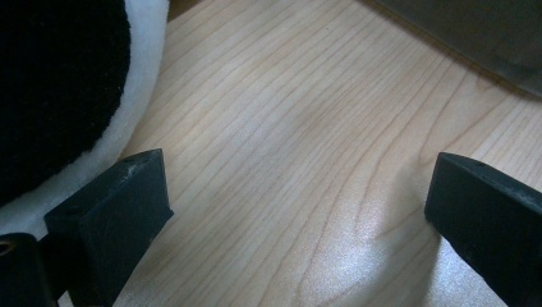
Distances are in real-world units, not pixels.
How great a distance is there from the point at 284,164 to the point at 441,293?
65 millimetres

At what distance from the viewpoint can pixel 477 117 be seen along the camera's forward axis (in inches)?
4.48

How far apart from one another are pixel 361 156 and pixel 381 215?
0.075 ft

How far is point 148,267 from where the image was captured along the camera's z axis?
0.089 meters

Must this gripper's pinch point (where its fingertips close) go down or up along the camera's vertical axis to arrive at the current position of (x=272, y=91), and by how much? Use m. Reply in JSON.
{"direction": "up", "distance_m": 0.034}

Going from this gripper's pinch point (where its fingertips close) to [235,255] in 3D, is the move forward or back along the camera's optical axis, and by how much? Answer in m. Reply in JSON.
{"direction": "back", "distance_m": 0.023}

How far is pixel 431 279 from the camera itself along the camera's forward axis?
8.8 cm

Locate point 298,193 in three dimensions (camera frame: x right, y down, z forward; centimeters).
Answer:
(1.0, 1.4, 10.0)

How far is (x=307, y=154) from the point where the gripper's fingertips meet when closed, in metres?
0.011

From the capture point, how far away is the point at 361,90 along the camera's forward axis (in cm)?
11.9

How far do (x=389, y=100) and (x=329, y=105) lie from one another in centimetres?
2.6

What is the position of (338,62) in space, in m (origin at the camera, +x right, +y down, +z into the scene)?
(0.030, -0.042, 0.126)

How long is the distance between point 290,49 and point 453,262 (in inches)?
4.16

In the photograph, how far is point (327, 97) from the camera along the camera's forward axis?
0.117m

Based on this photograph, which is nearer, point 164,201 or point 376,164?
point 164,201

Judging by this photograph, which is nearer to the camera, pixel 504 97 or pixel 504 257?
pixel 504 257

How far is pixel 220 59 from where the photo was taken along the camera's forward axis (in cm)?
12.6

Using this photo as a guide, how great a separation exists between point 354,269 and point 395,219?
0.023m

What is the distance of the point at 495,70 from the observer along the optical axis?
4.84 inches

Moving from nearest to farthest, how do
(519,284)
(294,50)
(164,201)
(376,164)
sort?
(519,284)
(164,201)
(376,164)
(294,50)

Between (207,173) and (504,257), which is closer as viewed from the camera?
(504,257)

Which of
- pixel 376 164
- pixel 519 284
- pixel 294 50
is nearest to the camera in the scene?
pixel 519 284

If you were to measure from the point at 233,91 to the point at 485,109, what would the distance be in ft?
0.348

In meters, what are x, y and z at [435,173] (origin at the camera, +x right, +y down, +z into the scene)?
(0.050, 0.006, 0.084)

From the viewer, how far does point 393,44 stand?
13.1cm

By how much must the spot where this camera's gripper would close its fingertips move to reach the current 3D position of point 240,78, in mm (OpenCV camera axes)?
(-23, -40, 8)

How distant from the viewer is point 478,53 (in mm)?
127
